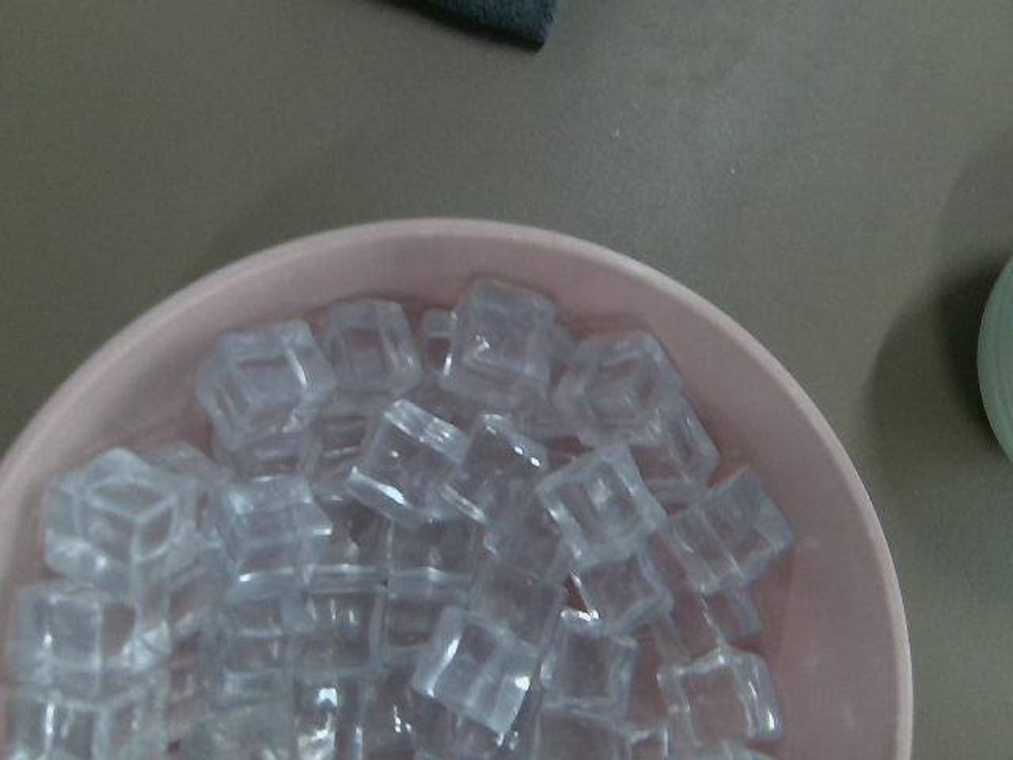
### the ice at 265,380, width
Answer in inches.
~1.2 inches

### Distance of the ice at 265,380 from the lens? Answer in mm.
~169 millimetres

